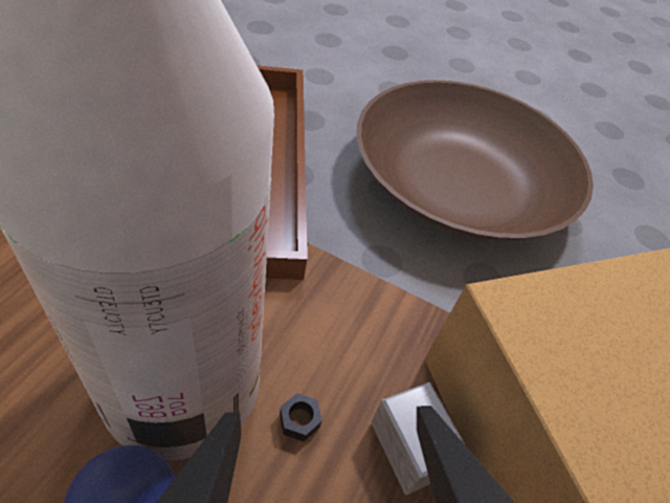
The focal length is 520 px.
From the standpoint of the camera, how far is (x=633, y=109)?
1.426 ft

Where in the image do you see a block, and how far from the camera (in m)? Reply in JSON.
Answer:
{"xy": [403, 436], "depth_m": 0.199}

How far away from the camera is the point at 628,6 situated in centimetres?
57.9

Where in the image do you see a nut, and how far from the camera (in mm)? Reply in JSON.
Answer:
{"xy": [305, 406], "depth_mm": 223}

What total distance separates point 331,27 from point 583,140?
23.2cm

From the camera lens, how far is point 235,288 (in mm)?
139

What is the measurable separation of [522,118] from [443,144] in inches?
2.29

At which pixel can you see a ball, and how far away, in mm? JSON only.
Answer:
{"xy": [121, 477], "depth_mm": 166}

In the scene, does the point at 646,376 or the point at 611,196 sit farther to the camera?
the point at 611,196

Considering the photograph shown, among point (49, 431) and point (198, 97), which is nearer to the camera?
point (198, 97)

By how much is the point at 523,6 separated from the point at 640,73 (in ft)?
0.457

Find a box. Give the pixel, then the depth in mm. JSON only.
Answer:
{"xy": [564, 379], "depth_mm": 181}

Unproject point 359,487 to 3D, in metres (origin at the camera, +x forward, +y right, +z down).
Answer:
(0.208, 0.010, 0.096)

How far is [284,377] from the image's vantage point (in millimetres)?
235

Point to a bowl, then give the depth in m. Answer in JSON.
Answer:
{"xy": [473, 159], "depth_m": 0.353}

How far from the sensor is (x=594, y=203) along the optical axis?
1.139 ft

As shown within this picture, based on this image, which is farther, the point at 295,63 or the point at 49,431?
the point at 295,63

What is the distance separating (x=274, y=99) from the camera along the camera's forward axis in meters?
0.367

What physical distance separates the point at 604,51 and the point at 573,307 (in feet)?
1.315

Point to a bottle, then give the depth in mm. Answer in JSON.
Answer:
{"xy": [140, 203], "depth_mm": 99}

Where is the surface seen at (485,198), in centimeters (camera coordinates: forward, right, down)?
(32.9, 9.6, -3.4)

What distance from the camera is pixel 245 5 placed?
0.458 metres

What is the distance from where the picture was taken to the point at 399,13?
19.31 inches
